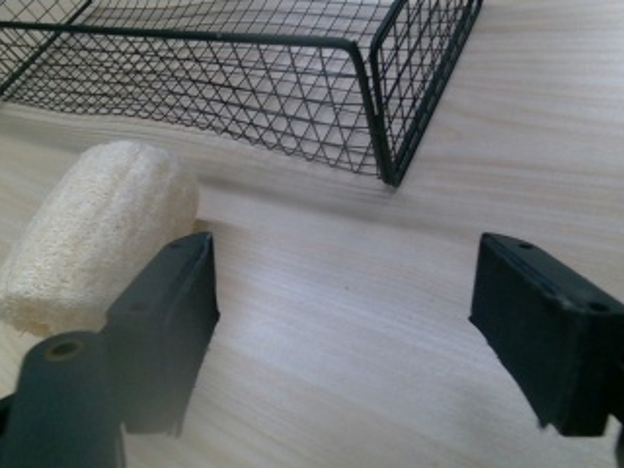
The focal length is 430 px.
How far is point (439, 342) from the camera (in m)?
0.157
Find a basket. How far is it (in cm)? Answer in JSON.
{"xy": [270, 92], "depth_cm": 24.0}
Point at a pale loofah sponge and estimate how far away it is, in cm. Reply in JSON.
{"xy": [119, 207], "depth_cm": 16.4}
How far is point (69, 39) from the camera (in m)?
0.390
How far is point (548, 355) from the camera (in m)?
0.074
